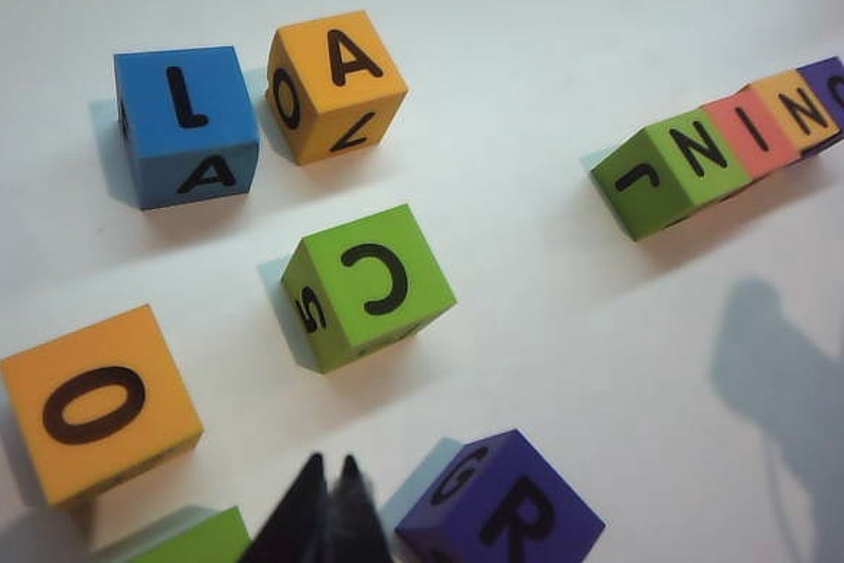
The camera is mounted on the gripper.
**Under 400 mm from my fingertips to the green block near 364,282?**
Yes.

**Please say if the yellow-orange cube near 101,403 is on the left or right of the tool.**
Left.

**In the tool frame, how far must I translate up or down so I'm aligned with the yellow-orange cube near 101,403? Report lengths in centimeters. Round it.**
Down by 8 cm.

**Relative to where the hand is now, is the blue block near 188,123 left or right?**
Left.

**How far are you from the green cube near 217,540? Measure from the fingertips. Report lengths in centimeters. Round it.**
14 cm.

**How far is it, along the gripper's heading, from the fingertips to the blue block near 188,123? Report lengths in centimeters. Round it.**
19 cm.

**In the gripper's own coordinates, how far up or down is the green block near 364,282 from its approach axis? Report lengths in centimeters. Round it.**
Down by 7 cm.

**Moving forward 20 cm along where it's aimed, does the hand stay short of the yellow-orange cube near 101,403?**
No.

